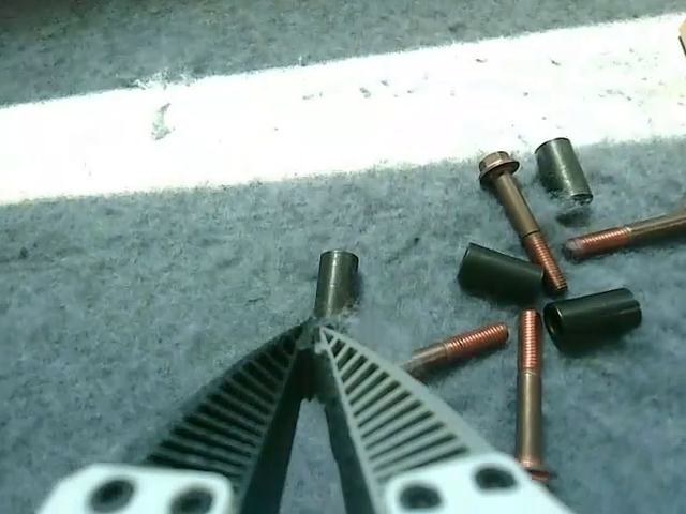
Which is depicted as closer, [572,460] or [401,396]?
[401,396]

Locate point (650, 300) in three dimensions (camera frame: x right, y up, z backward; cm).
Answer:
(13.8, -2.0, -21.8)

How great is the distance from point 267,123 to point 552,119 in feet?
0.52

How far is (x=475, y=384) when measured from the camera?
0.677 feet

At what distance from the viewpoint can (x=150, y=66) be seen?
0.980 ft

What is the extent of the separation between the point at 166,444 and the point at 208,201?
18.7 centimetres

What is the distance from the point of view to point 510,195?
23.5 cm

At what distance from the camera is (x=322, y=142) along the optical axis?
0.27m

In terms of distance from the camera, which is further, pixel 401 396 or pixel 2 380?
pixel 2 380

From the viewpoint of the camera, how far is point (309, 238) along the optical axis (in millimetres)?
241

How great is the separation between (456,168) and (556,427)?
13.2 centimetres

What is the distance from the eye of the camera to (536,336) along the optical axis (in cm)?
20.9

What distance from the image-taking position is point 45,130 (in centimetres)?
28.2

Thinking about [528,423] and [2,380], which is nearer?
[528,423]

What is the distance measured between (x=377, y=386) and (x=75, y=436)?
0.557 ft

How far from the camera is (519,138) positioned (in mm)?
260

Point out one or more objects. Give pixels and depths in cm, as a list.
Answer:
- upright sleeve [338,281]: 21.5 cm

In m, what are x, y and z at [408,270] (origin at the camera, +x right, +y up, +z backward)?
(0.032, -0.007, -0.231)
